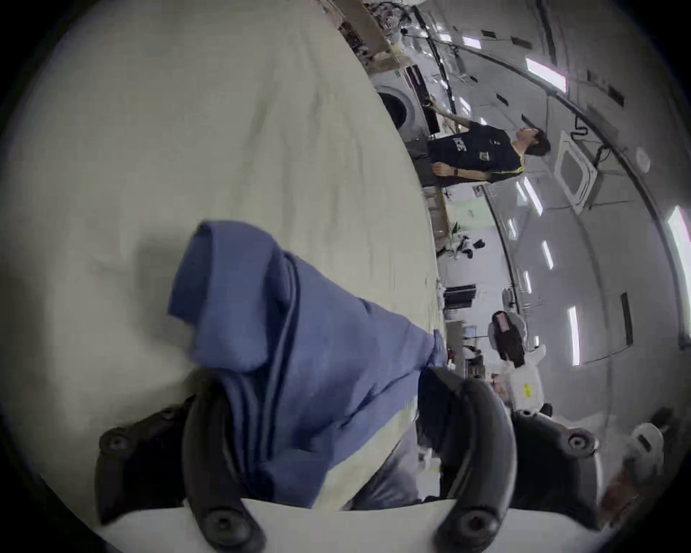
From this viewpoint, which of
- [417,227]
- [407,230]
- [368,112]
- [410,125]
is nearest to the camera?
[368,112]

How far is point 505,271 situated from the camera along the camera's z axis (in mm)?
4294

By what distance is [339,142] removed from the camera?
191 millimetres

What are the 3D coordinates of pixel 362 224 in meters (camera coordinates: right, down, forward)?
(0.018, -0.057, 0.219)

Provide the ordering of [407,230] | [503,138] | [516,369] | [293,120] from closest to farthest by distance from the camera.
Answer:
[293,120] → [516,369] → [407,230] → [503,138]

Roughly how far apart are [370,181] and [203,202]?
0.789 feet

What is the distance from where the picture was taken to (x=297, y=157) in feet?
0.41

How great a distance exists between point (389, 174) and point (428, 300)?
1.360 ft

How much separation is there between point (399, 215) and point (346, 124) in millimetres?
231

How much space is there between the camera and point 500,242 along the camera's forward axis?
450.1 centimetres

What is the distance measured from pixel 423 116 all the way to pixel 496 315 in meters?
1.45

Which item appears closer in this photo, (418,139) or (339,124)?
(339,124)

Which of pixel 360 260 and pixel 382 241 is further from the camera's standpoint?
pixel 382 241

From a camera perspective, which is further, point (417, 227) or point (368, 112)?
point (417, 227)

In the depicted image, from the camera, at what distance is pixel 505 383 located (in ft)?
0.93

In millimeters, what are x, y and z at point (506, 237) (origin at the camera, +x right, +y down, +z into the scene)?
(4379, -1079, 4391)

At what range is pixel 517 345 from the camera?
0.29 meters

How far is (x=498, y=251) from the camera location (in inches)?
175.35

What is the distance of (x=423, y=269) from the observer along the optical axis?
2.020ft

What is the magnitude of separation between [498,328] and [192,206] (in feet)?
1.56

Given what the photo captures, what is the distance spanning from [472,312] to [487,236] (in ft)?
6.95

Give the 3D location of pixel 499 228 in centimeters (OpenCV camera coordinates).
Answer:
(431.8, -136.7, 460.1)

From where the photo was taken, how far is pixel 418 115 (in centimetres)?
109.2
